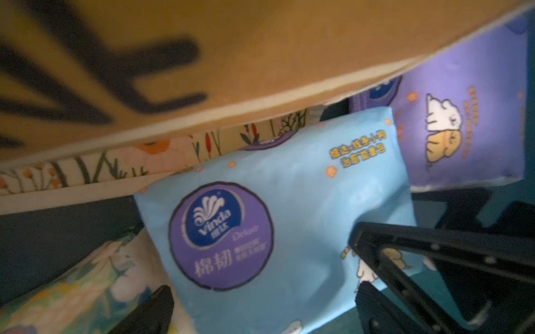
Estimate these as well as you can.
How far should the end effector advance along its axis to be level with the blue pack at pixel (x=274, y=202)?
0.016 meters.
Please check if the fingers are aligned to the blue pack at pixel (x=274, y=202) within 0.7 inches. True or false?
False.
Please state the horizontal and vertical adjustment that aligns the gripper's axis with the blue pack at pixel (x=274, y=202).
0.005 meters right, then 0.032 meters up.
